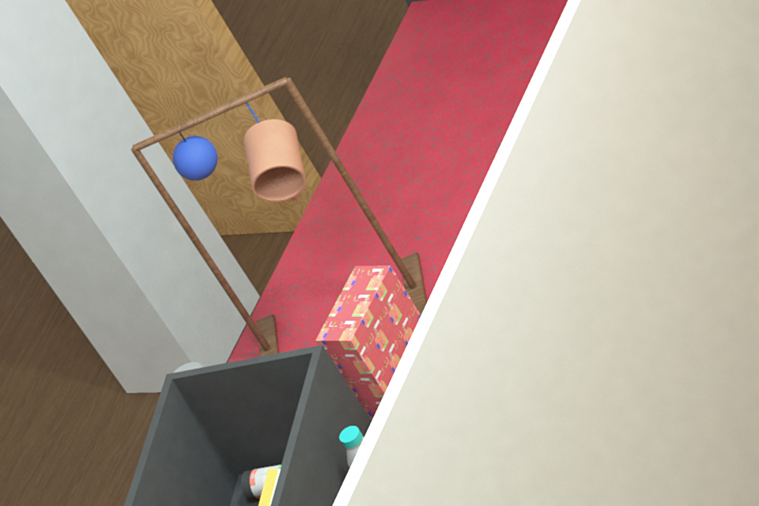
<question>Camera-to-mug at (274, 160) range in m? Tell me briefly.</question>
<answer>4.36 metres or so.</answer>
<question>Let me know the depth of the ball at (194, 158). Answer in m. Tell me briefly.</question>
<answer>4.41 metres or so.</answer>
<question>quick q: the box at (370, 332) under 8 metres from the cam?</question>
<answer>yes</answer>
